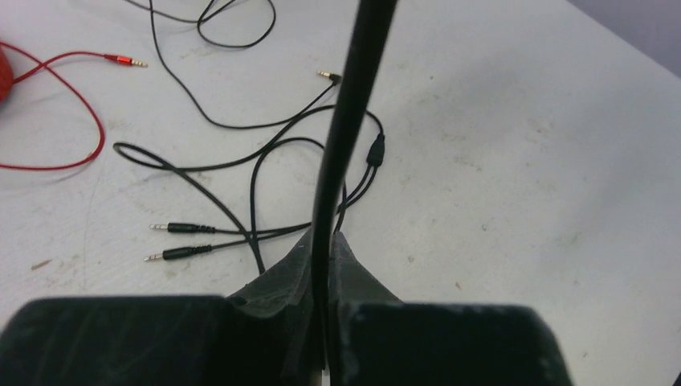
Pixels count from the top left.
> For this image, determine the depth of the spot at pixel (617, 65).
45.5 centimetres
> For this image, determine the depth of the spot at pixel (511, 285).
28.6 centimetres
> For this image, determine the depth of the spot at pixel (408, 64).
39.9 centimetres
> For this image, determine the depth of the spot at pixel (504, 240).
30.6 centimetres
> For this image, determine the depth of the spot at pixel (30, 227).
25.5 centimetres
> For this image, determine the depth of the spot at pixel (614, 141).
38.5 centimetres
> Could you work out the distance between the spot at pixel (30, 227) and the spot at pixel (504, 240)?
38.1 centimetres
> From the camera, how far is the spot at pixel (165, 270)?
25.5 centimetres
